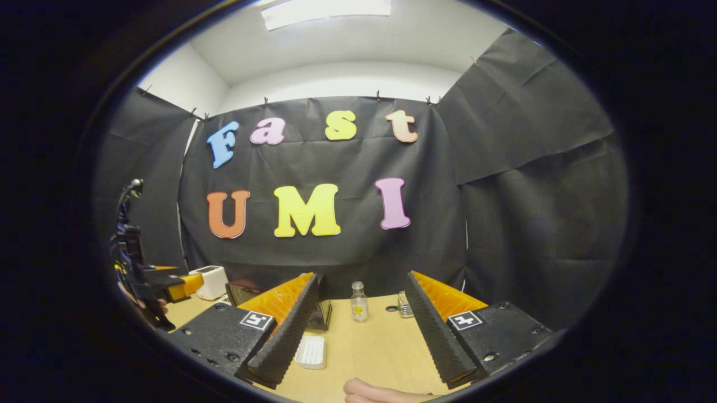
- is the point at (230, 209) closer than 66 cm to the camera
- no
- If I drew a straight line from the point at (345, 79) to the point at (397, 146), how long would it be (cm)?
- I'd say 94.7 cm.
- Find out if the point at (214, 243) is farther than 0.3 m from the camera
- yes
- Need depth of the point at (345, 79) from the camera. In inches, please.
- 48.8 in from the camera.
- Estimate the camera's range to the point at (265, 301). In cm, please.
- The depth is 8.8 cm.
